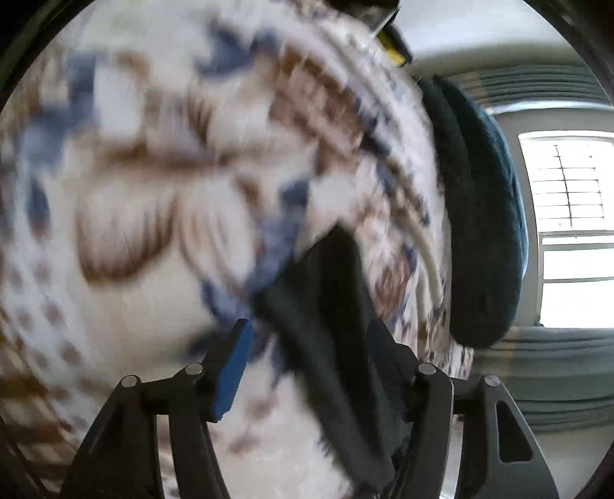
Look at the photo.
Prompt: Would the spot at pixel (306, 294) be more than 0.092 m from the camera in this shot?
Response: Yes.

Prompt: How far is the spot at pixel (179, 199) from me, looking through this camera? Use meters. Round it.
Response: 0.12

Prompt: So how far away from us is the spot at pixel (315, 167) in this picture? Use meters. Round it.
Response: 0.20

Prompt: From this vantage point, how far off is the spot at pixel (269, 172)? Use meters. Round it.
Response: 0.17

